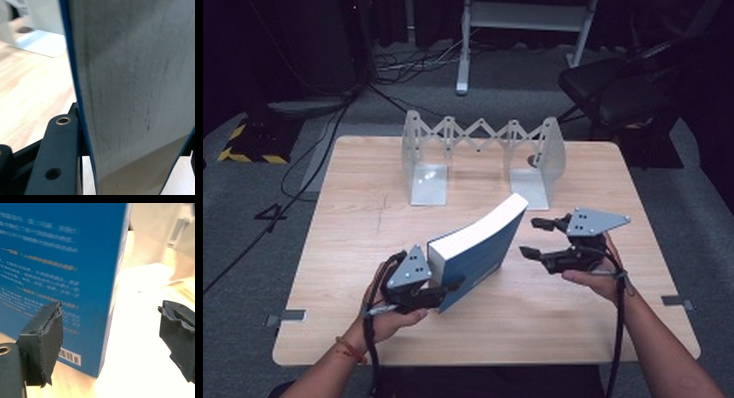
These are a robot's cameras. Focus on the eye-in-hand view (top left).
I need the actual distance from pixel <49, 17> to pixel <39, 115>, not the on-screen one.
26 centimetres.
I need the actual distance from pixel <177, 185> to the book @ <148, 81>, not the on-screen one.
16 centimetres.
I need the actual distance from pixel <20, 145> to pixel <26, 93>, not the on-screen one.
10 centimetres.
